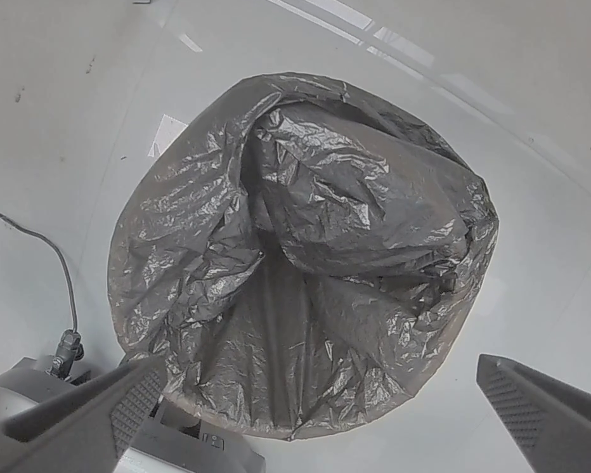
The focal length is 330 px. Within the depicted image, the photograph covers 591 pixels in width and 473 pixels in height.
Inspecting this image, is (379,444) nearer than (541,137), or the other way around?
(541,137)

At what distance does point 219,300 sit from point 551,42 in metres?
0.55

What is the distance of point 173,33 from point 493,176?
0.48m

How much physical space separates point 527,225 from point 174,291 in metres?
0.51

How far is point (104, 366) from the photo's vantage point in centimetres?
50.0

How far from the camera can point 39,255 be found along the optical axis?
1.423 feet

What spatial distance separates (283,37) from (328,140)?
27.7cm

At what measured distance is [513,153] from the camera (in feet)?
1.33

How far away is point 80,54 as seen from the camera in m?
0.35

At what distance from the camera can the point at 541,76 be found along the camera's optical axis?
36.5cm

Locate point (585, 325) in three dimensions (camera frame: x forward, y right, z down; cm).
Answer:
(51.5, 58.1, 19.7)

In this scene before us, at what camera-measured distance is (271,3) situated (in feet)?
1.12

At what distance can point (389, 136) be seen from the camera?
16.8cm

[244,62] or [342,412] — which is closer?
[342,412]

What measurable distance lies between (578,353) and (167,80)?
2.941ft

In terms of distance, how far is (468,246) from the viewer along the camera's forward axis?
0.18 meters

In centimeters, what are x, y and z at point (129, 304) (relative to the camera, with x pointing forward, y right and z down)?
(19.1, -10.2, 4.3)

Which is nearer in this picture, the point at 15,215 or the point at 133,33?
the point at 133,33

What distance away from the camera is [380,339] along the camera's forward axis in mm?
218

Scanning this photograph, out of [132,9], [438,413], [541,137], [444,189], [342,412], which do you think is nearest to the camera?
[444,189]

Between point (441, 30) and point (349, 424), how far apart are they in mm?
450

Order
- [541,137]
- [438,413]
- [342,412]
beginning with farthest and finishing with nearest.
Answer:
[438,413]
[541,137]
[342,412]

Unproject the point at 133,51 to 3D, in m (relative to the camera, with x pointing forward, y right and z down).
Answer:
(0.355, -0.211, -0.230)
